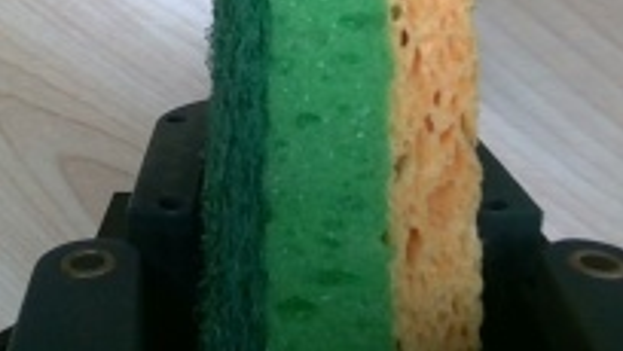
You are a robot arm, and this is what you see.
How far does the point at [212, 343] lie from the point of view of this shot?

approx. 7 centimeters

What's the distance to the sponge seen at [322, 53] from the camera position?

approx. 6 centimeters

Depth to the point at [313, 154], please.

approx. 6 centimeters

is the point at [200, 248] closer than 10 centimeters to the camera
(Y/N)

Y

